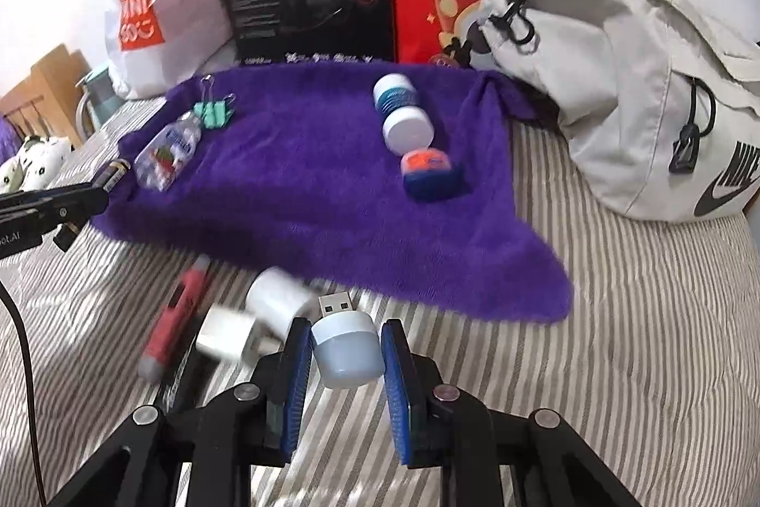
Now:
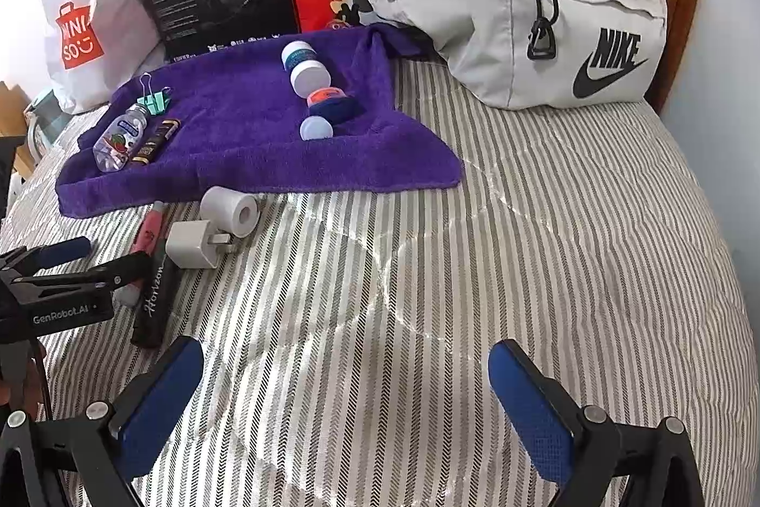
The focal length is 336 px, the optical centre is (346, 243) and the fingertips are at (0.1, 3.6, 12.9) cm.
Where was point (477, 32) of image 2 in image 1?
[618, 121]
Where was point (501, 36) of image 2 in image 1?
[646, 135]
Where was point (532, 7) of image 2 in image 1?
[684, 107]
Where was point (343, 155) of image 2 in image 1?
[445, 265]
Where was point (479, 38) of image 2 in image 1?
[620, 129]
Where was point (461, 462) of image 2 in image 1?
out of view
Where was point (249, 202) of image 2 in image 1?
[312, 305]
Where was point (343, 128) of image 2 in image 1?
[443, 210]
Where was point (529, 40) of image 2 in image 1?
[675, 149]
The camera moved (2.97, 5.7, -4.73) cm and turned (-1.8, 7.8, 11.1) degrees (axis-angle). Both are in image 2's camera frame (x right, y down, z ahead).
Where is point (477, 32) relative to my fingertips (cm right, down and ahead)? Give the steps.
In image 1: (618, 121)
Lens distortion: too large to triangulate
Depth ≈ 22.1 cm
Right of the camera ≈ 10.8 cm
Down from the camera ≈ -17.3 cm
Offset = (right, down, depth) - fingertips = (10.8, -17.3, 22.1) - (0.1, 3.6, 12.9) = (10.7, -20.9, 9.2) cm
Would the fingertips close on that exact spot? no
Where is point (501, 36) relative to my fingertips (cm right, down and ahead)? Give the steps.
In image 1: (646, 135)
Lens distortion: too large to triangulate
Depth ≈ 20.8 cm
Right of the camera ≈ 12.3 cm
Down from the camera ≈ -16.3 cm
Offset = (right, down, depth) - fingertips = (12.3, -16.3, 20.8) - (0.1, 3.6, 12.9) = (12.2, -19.9, 7.9) cm
Would the fingertips close on that exact spot? no
